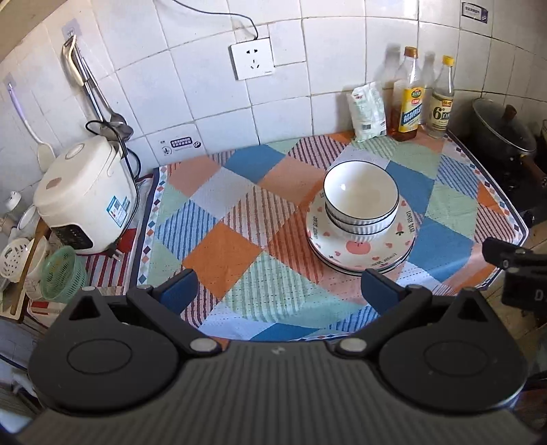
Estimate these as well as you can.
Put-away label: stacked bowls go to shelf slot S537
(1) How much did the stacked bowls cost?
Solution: Can't tell from the photo
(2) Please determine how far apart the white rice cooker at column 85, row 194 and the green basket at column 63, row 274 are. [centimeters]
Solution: 23.9
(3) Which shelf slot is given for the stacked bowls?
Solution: S537
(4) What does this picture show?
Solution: A robot's gripper reaches over a kitchen counter with a patchwork-patterned cover, where stacked bowls sit on plates near bottles and a kitchen appliance.
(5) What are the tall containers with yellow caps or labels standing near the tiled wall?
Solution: Bottles
